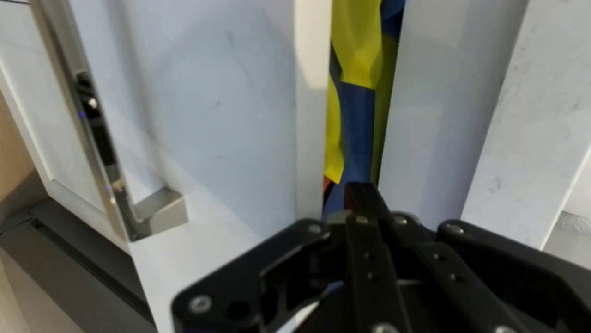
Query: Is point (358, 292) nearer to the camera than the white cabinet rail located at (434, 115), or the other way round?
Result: point (358, 292)
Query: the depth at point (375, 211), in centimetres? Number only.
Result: 13.7
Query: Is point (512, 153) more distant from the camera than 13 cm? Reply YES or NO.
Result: YES
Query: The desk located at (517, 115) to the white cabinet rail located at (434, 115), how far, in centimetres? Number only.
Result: 4.1
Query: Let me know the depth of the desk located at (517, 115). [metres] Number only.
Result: 0.160
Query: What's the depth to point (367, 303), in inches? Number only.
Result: 3.0
